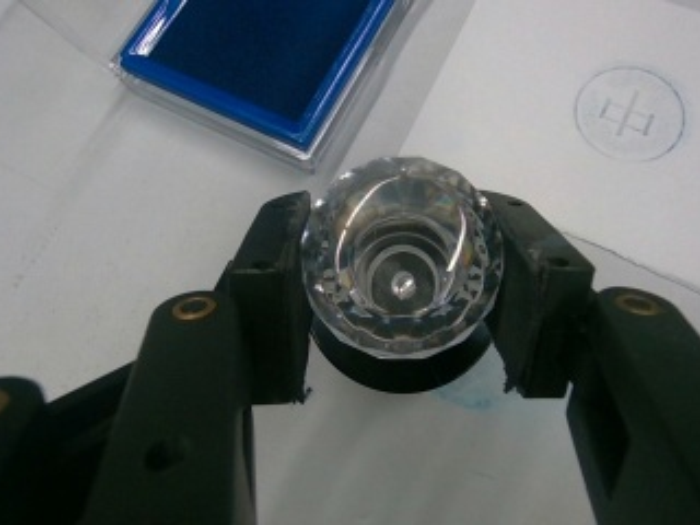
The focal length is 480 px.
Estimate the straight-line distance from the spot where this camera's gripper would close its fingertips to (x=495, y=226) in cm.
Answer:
2.4

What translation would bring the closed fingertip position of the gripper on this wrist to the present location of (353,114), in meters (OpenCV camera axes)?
(-0.007, -0.052, 0.075)

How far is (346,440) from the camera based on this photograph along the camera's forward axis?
155 mm

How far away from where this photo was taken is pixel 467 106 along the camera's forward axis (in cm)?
17.9

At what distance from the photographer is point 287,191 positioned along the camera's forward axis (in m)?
0.178

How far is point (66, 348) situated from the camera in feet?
0.565

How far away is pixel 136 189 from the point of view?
185mm

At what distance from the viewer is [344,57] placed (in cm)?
17.2

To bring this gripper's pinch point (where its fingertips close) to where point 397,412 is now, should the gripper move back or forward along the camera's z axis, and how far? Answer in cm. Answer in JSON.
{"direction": "forward", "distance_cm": 4.8}

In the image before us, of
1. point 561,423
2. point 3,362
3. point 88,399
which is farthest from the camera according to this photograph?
point 3,362

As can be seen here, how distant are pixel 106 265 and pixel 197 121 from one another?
0.065m

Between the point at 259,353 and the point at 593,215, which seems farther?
the point at 593,215

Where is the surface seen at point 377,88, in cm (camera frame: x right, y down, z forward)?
(1.1, -6.8, 18.5)

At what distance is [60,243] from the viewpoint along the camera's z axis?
0.183 meters

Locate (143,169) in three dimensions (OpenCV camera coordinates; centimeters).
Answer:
(-8.0, -3.6, 18.7)

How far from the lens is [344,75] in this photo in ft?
0.560

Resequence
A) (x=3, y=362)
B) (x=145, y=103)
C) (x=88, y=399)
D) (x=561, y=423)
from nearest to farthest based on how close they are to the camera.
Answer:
1. (x=88, y=399)
2. (x=561, y=423)
3. (x=3, y=362)
4. (x=145, y=103)

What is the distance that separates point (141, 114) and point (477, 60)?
0.444 ft

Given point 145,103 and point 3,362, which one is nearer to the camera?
point 3,362

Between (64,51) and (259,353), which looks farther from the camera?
(64,51)

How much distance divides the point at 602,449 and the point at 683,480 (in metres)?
0.022

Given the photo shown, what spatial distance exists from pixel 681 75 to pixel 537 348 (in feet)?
0.505

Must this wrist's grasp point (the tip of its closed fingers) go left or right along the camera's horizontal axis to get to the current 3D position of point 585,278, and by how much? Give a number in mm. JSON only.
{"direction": "right", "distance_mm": 31}

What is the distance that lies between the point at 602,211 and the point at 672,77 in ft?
0.202

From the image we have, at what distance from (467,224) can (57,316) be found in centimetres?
15.4

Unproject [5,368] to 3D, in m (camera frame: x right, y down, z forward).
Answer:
(-0.123, 0.038, 0.173)

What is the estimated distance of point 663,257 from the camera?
158 mm
